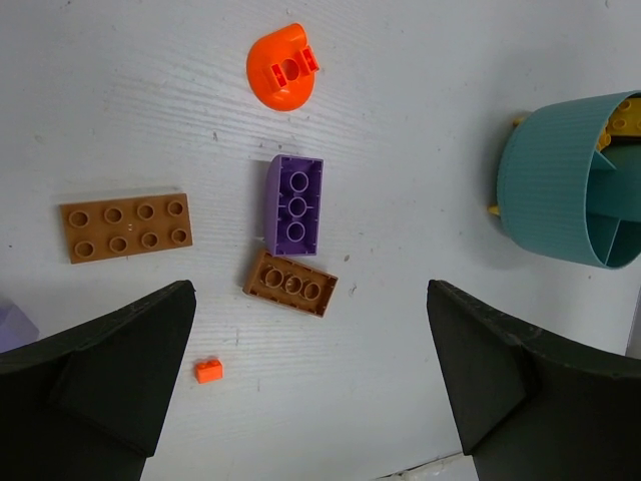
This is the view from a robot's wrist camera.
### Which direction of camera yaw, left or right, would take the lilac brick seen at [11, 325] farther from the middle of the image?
right

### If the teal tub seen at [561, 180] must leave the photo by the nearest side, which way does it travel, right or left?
right

